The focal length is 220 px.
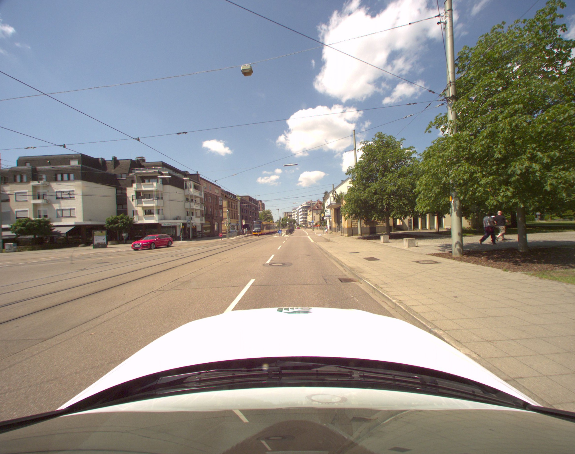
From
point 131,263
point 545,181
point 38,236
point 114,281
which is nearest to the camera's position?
point 545,181

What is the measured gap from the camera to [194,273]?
804 centimetres

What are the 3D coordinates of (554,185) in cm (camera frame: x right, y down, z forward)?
(691, -104, 564)

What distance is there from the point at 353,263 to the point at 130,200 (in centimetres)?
4450

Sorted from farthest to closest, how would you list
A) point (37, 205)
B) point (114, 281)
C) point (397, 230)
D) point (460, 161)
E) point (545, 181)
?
point (37, 205), point (397, 230), point (460, 161), point (114, 281), point (545, 181)

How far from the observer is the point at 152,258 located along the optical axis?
13.8 m

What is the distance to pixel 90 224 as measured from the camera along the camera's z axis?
32424 mm

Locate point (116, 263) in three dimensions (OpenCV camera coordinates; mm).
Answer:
(-9838, 2096, 12118)

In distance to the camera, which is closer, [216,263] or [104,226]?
[216,263]

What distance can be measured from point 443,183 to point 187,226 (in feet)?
134

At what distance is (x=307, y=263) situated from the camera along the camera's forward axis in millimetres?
9054

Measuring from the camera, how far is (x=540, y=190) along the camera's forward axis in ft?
20.6

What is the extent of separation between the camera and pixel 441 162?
7.51 meters

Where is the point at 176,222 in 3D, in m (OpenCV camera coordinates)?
(-20.85, -0.49, 39.07)

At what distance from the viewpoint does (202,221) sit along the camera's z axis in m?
48.1

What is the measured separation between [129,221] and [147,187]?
6558 mm

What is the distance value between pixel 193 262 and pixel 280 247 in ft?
24.5

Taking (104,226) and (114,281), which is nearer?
(114,281)

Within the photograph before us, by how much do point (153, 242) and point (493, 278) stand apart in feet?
82.9

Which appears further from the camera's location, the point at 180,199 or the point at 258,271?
the point at 180,199

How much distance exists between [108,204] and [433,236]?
4856cm

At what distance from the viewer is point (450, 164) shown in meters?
7.73

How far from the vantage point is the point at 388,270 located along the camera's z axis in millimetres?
6643
